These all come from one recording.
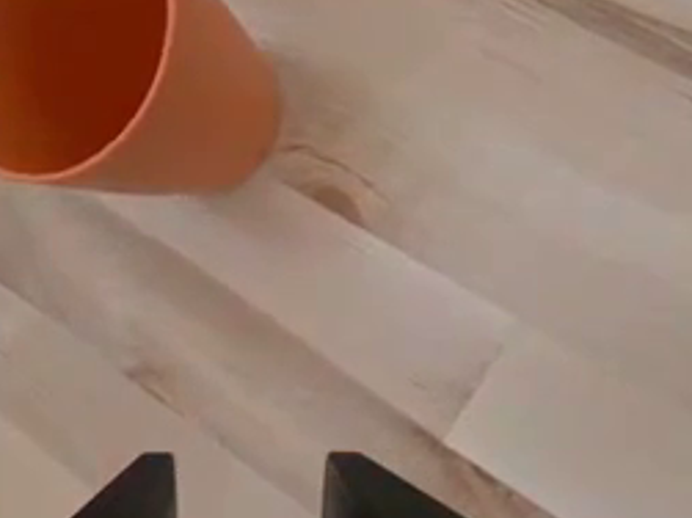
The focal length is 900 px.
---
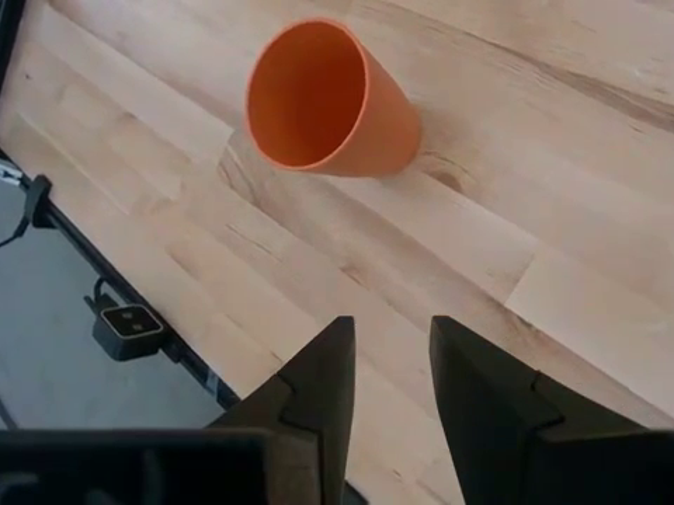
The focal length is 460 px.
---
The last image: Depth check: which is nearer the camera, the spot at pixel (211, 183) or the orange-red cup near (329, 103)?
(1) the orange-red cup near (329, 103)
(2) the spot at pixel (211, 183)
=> 1
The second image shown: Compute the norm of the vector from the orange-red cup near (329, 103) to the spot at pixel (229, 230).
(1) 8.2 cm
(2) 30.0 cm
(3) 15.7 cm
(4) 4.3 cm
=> 3
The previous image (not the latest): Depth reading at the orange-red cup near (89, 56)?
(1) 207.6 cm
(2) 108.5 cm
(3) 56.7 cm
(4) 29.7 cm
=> 4
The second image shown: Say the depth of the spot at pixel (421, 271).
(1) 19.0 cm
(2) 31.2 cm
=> 2
